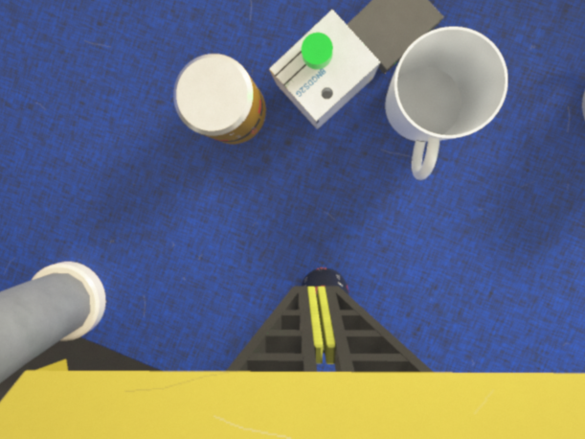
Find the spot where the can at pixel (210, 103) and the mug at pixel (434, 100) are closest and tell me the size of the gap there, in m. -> Approximately 0.125 meters
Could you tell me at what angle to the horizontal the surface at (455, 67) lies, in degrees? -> Approximately 86 deg
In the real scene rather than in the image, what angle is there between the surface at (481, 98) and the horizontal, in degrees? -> Approximately 87 deg
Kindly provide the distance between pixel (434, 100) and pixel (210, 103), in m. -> Approximately 0.243 meters
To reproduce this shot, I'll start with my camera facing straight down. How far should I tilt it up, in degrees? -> Approximately 6 deg
